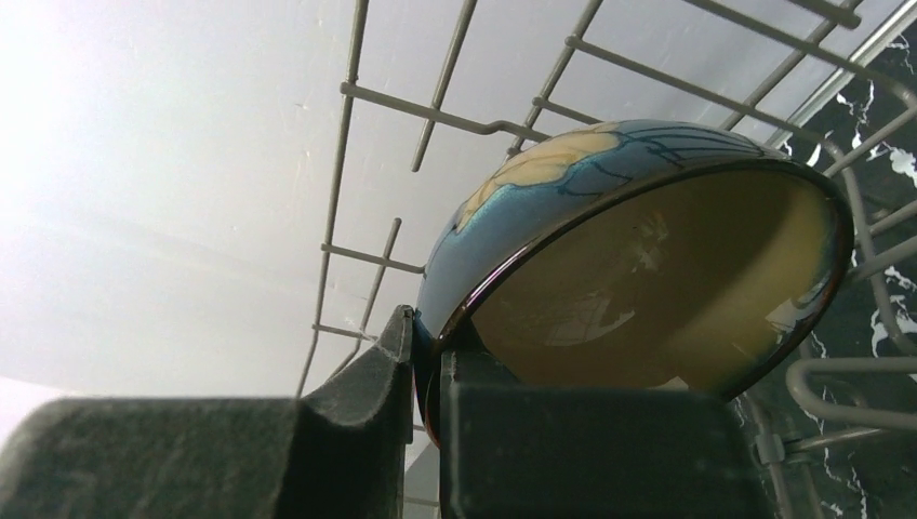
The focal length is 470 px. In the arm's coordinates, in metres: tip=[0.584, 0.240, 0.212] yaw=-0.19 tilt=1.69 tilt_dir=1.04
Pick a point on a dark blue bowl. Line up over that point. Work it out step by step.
Dark blue bowl: at (638, 264)
Spot straight below the gripper: (894, 449)
Offset right in the picture ≈ 0.031 m (measured parallel to the ground, though from here the point appears left of the landing spot)
Offset up in the picture ≈ 0.024 m
Picture right, in the arm's axes = (cos(yaw), sin(yaw)) = (cos(-0.19), sin(-0.19)) = (0.982, -0.189)
Picture up, in the arm's axes = (-sin(yaw), cos(yaw)) = (0.189, 0.982)
Move = offset right × picture right + offset up × picture up = 0.031 × (0.982, -0.189) + 0.024 × (0.189, 0.982) = (0.035, 0.018) m
Goal = tip + move = (0.584, 0.240) + (0.035, 0.018) = (0.619, 0.258) m
Length of the move = √(0.035² + 0.018²) = 0.039 m
Lined up already (within 0.02 m)? 0.039 ≥ 0.02, so no
